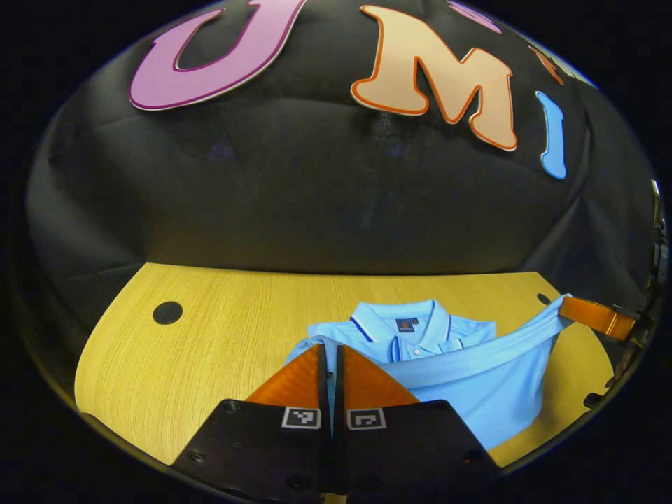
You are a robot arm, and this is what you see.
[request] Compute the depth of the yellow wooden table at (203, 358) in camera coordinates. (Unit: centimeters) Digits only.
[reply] 21.3
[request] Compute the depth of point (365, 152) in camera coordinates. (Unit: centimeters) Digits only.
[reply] 27.6
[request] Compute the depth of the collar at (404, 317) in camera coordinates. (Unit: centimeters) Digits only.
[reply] 32.4
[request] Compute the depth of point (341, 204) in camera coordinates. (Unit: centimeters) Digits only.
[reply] 31.6
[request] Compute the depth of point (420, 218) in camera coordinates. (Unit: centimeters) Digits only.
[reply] 35.0
